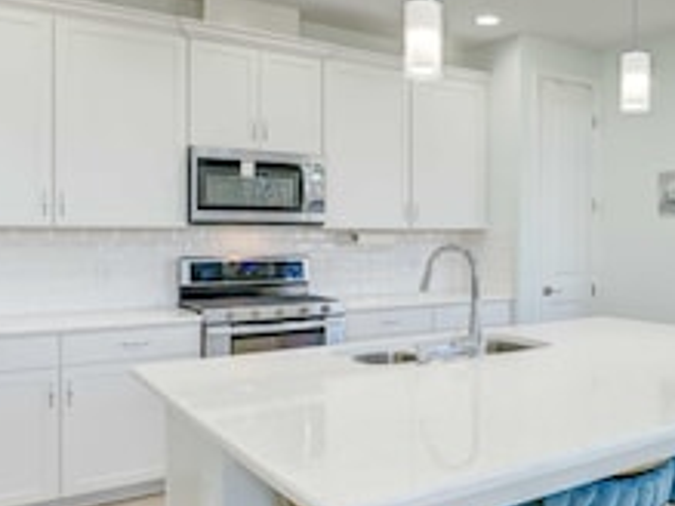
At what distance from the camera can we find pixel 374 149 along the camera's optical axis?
15.9 feet

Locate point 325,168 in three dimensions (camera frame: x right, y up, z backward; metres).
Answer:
(-0.01, 0.50, -4.71)

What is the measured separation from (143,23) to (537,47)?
93.8 inches

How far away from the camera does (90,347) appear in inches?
154

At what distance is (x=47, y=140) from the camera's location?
4147mm

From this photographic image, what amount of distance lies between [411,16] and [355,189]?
8.42ft

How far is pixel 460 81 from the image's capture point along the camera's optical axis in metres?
5.14

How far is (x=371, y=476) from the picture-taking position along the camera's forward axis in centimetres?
128

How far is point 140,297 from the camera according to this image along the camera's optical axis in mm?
4626

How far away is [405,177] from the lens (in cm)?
497

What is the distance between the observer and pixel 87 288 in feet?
14.9

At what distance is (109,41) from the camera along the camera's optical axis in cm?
426

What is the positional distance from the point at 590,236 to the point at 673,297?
2.74ft

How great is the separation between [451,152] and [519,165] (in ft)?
1.56

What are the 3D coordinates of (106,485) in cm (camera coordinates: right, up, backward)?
(-100, -110, -395)

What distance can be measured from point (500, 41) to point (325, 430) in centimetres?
413

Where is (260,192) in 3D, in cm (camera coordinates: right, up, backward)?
(-36, 33, -451)

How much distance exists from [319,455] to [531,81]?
404cm
